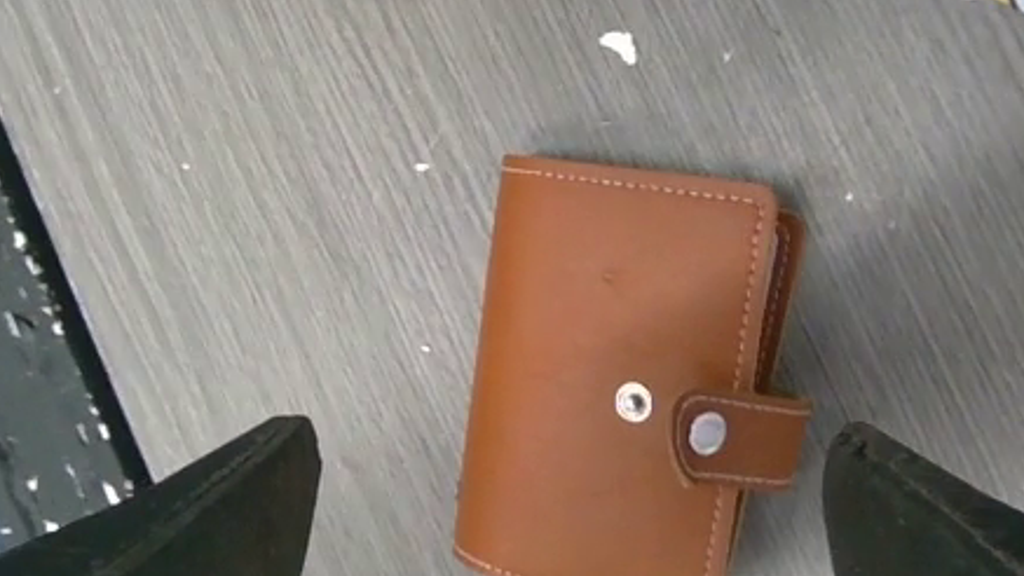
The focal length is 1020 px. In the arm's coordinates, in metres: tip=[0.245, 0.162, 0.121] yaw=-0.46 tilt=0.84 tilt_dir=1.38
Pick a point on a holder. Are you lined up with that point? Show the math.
Holder: pixel (622, 392)
Going straight down, the gripper lands at: (674, 376)
Offset right in the picture ≈ -0.012 m
Offset up in the picture ≈ -0.005 m
Picture right, in the arm's axes = (cos(yaw), sin(yaw)) = (cos(-0.46), sin(-0.46)) = (0.896, -0.444)
Picture up, in the arm's axes = (-sin(yaw), cos(yaw)) = (0.444, 0.896)
Move = offset right · picture right + offset up · picture up = -0.012 · (0.896, -0.444) + (-0.005) · (0.444, 0.896) = (-0.013, 0.001) m
New position = tip + move = (0.245, 0.162) + (-0.013, 0.001) = (0.232, 0.163) m
Length of the move = √((-0.013)² + 0.001²) = 0.013 m
Lined up (within 0.02 m)? 0.013 < 0.02, so yes
